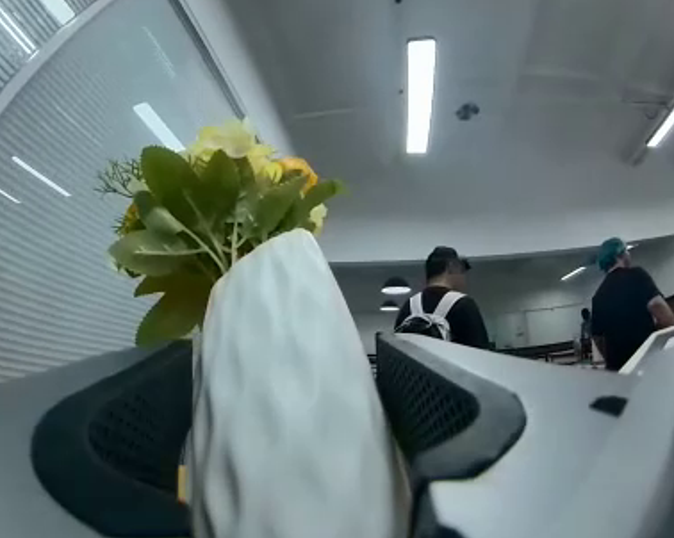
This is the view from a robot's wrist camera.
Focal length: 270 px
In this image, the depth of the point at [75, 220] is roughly 50 cm.
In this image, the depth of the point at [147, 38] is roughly 59 cm.
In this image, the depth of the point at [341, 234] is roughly 354 cm.
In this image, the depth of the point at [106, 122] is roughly 53 cm.
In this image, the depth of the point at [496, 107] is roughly 271 cm.
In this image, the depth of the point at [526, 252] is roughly 318 cm.
